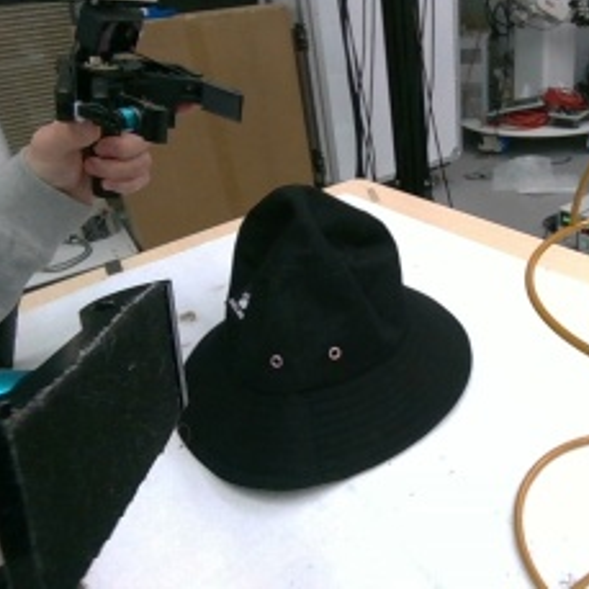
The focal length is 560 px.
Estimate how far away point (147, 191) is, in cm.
203.6
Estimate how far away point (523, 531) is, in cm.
34.0
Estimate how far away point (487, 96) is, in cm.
314.4
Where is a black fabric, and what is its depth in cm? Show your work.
Location: (327, 374)
Opposite edges: (281, 488), (384, 227)
Span in pixels = sqrt((384 - 281)^2 + (488 - 227)^2) = 281 px
Physical span ≈ 22.6 cm
Depth = focal length * physical span / span in pixels = 560 * 22.6 / 281 = 45.0 cm
